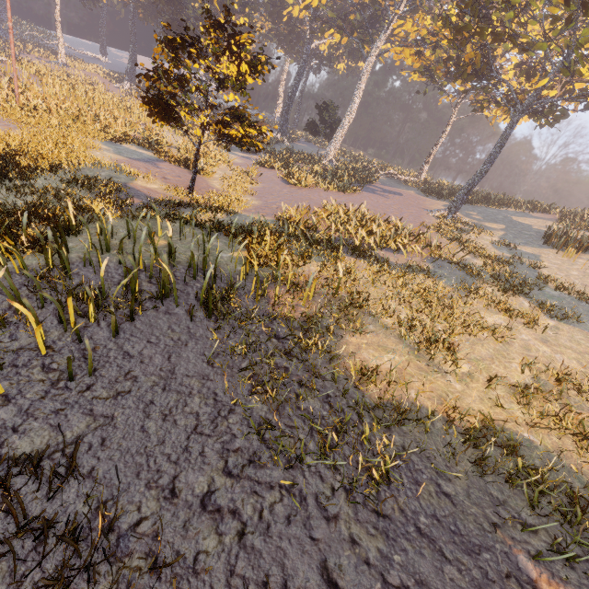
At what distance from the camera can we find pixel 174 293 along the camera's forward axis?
6.31m

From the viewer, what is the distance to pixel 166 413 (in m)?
4.31

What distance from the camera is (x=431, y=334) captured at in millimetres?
7605

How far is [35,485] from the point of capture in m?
3.27

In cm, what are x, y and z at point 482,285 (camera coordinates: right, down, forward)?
(714, -33, 1118)

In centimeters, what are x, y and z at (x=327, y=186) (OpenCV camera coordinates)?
(253, -839, 2284)

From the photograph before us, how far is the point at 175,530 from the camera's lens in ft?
10.4

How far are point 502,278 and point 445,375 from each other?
8349mm

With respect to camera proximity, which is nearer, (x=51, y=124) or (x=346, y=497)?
(x=346, y=497)

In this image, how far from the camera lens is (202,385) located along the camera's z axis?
4.87m

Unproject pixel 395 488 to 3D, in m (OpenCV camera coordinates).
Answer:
(1.37, 2.63, 3.99)

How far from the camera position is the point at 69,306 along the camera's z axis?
16.9 ft

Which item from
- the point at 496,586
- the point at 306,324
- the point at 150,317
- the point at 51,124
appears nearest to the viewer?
the point at 496,586

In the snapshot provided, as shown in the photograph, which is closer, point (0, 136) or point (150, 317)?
point (150, 317)

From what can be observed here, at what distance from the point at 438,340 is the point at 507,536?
12.9 feet

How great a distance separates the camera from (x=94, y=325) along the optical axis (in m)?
5.55

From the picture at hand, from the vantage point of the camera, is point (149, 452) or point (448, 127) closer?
point (149, 452)

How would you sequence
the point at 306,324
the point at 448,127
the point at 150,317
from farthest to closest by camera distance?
the point at 448,127
the point at 306,324
the point at 150,317

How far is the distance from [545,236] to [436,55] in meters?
18.6

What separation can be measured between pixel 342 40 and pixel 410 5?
313 inches

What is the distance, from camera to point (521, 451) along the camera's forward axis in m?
4.88

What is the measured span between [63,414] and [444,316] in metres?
8.43

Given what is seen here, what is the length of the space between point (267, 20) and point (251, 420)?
65533 millimetres
